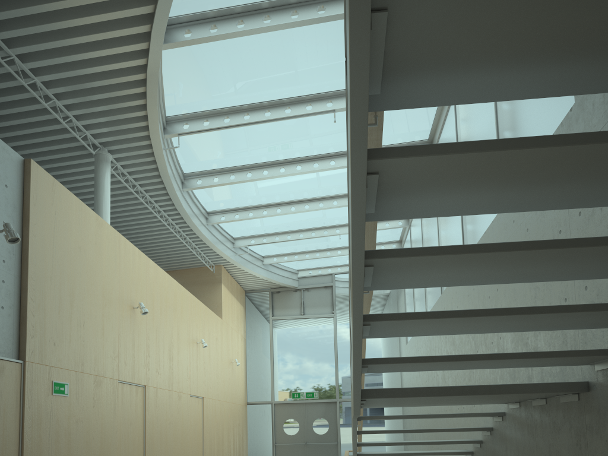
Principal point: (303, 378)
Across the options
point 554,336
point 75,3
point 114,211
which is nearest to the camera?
point 554,336

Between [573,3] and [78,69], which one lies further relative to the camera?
[78,69]

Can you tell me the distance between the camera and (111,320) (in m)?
6.73

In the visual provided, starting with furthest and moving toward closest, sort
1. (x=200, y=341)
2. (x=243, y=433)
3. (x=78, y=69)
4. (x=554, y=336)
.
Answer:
(x=243, y=433), (x=200, y=341), (x=78, y=69), (x=554, y=336)

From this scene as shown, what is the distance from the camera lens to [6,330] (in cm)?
474

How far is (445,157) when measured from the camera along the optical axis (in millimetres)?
1582

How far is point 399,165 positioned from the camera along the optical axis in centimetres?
163

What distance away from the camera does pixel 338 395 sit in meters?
15.3

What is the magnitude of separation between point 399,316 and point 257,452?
13242 millimetres

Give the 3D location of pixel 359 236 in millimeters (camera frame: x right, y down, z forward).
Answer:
(201, -519, 1829)

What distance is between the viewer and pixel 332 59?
6455mm

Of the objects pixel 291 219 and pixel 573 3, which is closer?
pixel 573 3

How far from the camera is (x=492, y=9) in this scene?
3.98 ft

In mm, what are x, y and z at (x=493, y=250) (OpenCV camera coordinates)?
(755, -510, 2008)

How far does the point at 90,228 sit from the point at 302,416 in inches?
392

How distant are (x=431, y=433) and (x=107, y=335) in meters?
6.26

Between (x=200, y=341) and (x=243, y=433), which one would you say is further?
(x=243, y=433)

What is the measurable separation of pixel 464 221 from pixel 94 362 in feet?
16.8

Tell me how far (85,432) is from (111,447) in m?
0.70

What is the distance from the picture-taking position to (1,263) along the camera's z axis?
15.4 feet

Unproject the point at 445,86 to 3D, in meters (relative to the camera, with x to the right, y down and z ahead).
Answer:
(0.42, -0.86, 1.49)

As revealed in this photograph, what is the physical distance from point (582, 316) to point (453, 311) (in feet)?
2.17

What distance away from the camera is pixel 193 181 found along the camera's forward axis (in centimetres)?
909
